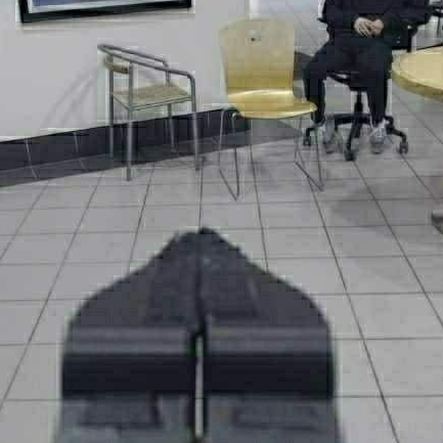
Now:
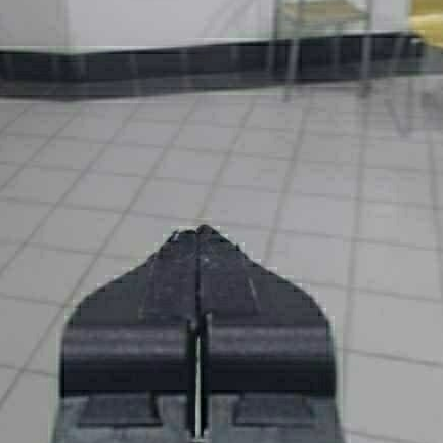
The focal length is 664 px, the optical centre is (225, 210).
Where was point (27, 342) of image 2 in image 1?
out of view
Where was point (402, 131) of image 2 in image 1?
[234, 195]
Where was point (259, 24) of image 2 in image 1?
[96, 111]
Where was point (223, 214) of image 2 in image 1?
[70, 292]
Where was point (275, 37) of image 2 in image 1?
[112, 122]
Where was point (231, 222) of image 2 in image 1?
[78, 299]
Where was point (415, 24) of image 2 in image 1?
[235, 100]
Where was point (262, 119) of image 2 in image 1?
[105, 199]
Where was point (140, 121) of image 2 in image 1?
out of view
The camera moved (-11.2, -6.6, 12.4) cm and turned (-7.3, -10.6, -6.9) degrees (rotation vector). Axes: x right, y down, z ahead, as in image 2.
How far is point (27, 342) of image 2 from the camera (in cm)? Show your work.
Match in image 1: out of view, so can't triangulate
Depth by eye ≈ 176.6 cm
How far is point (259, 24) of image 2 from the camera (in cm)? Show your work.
Match in image 1: (96, 111)
Lens distortion: small
Corrected for the turn = (96, 111) rotated by (7.3, 10.6, 6.9) degrees = (236, 17)
Parallax in x = 236 - 259 = -23 px
Pixels from centre = 236 - 225 = 11 px
Depth = (focal length × move right - pixels from centre × move ahead) / parallax = (664 × (-11.2) - 11 × 12.4) / (-23) = (-7436.8 - 136.4) / (-23) = -7573.2 / (-23) = 329.3 cm
